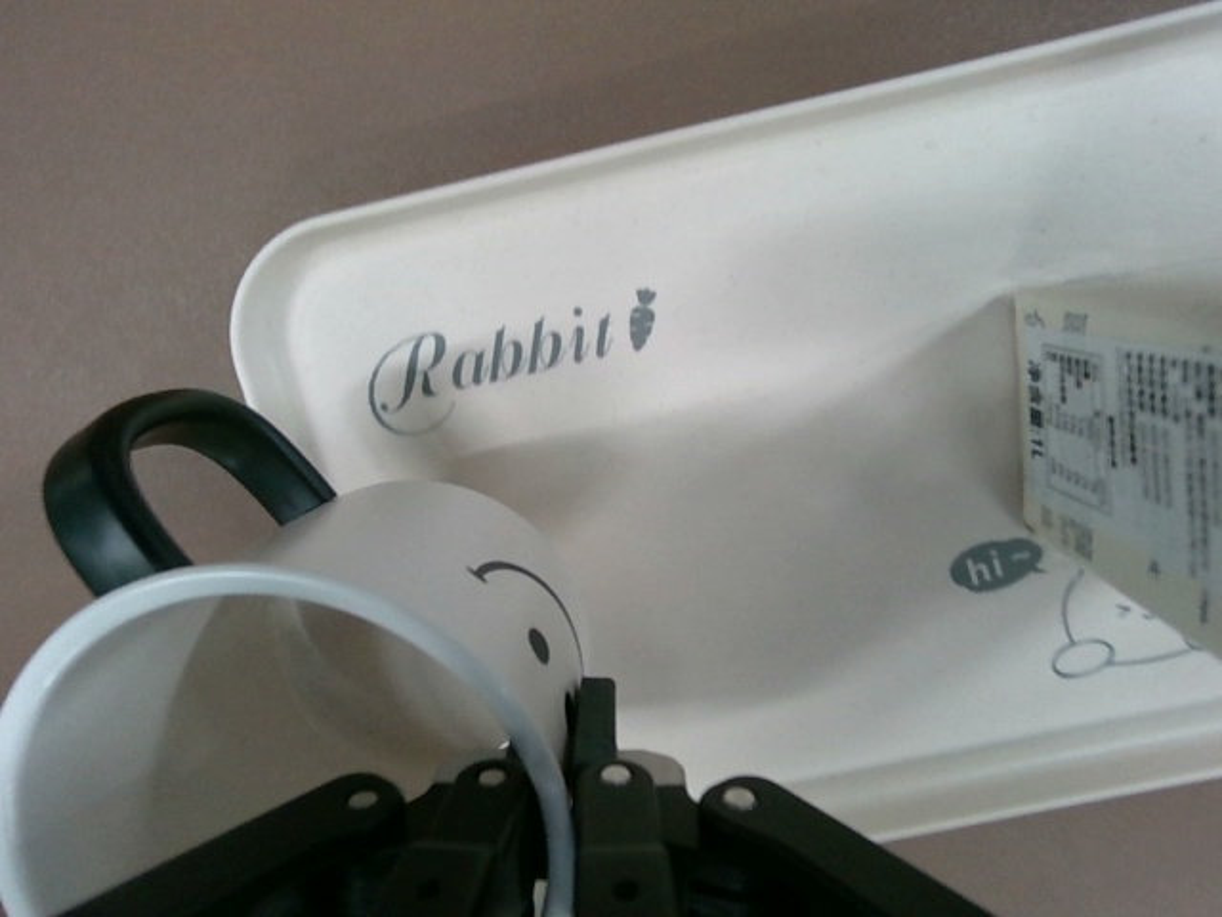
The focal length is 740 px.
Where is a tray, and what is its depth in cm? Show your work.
Pixel: (715, 348)
Endpoints: (713, 124), (883, 838)
Apparent size = √((883 − 713)² + (838 − 124)²) = 734 px
Real size ≈ 22.1 cm
Distance = focal length × real size / apparent size = 740 × 22.1 / 734 = 22.3 cm
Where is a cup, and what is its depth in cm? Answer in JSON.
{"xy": [138, 755], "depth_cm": 14.1}
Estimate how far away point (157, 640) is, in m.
0.139
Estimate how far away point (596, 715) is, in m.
0.142
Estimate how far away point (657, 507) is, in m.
0.223
